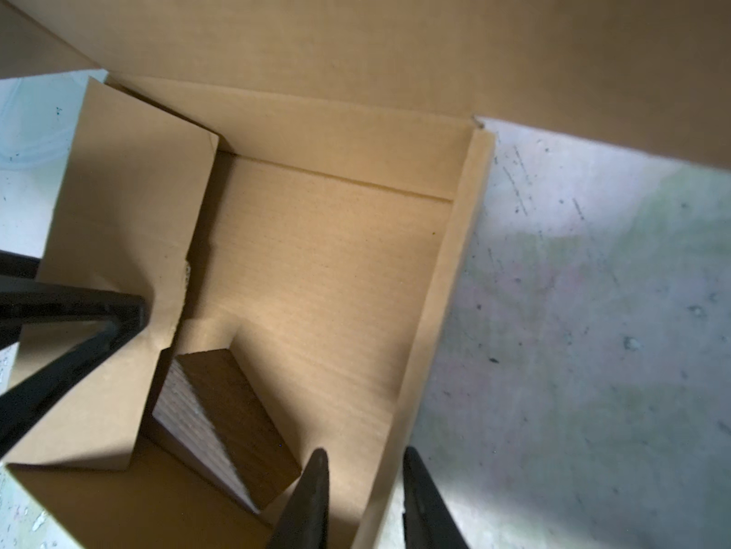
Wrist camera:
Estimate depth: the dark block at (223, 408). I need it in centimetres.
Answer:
Estimated at 12.2cm.
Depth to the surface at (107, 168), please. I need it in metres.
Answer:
0.133m or so.
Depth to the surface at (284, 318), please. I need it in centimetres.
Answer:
Around 14.1cm.
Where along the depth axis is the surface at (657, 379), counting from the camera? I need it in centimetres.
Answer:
I'd say 9.8cm.
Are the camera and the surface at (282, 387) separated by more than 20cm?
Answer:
no
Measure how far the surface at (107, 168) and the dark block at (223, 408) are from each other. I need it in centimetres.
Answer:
Around 10.9cm.
